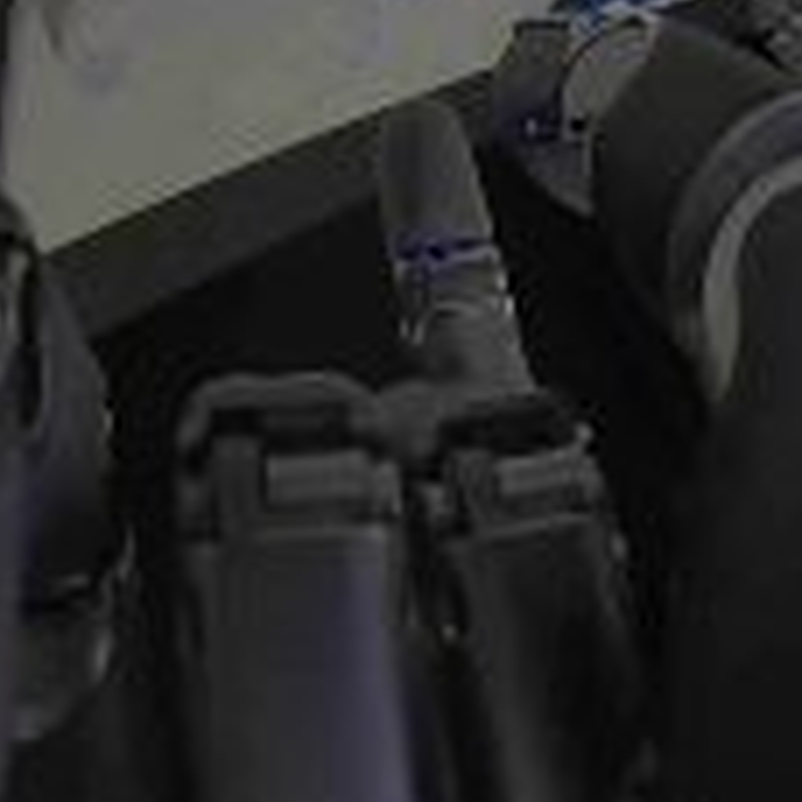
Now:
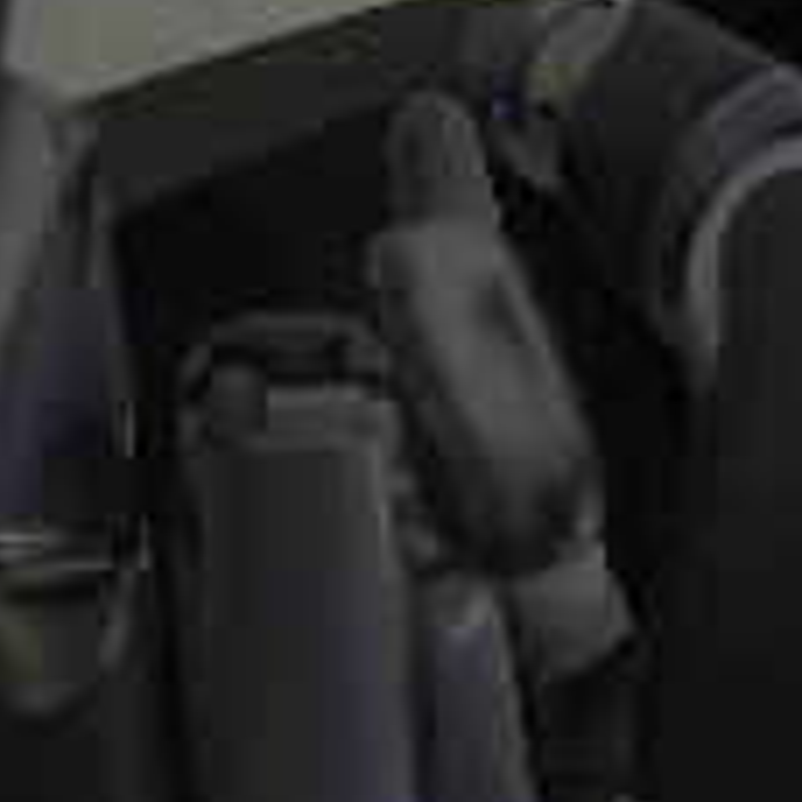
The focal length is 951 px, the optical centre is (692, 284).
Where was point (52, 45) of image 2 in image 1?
[46, 195]
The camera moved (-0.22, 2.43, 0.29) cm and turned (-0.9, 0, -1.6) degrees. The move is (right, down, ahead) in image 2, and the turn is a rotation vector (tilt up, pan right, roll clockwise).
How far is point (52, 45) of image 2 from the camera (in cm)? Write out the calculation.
Match in image 1: (46, 195)
Lens distortion: too large to triangulate
Estimated depth ≈ 22.2 cm
